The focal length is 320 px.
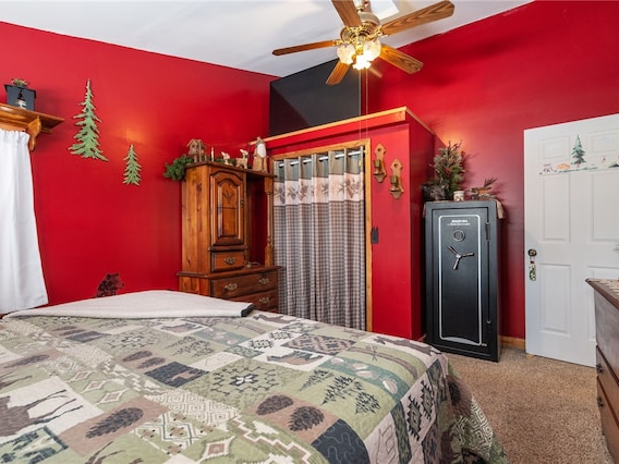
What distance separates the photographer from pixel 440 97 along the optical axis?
3461 mm

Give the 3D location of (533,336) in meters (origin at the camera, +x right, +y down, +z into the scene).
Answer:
(2.06, 0.96, 2.90)

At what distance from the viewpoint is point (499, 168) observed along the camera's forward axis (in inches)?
125

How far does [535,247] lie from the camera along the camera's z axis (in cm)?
293

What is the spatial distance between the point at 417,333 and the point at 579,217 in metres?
1.74

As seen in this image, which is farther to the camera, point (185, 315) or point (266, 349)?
point (185, 315)

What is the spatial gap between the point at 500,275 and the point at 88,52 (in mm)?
4057

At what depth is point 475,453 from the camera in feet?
4.13

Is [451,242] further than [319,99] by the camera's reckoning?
No

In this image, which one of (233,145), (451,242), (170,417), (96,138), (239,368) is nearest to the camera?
(170,417)

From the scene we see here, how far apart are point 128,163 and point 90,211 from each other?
50cm

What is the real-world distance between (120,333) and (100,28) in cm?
242

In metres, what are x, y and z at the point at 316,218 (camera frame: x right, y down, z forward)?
(0.08, -0.15, 3.40)

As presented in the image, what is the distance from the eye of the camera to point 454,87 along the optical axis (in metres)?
3.39

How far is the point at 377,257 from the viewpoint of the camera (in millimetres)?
3113

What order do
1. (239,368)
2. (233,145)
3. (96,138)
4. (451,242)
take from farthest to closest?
(233,145)
(451,242)
(96,138)
(239,368)

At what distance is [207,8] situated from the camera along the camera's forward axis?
8.25ft

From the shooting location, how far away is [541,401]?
212cm

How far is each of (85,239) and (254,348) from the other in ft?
6.70

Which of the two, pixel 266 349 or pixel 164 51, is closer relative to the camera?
pixel 266 349

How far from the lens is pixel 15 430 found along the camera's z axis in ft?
2.10

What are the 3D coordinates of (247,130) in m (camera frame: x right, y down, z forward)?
(-0.73, -1.21, 3.76)

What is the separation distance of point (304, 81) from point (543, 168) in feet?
8.90
